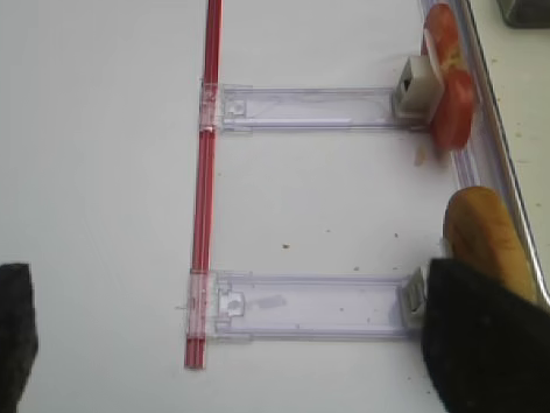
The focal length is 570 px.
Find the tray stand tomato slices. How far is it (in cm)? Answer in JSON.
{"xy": [449, 91], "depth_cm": 32.8}
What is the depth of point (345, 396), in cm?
30.0
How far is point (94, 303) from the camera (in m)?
0.330
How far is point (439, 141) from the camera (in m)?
0.349
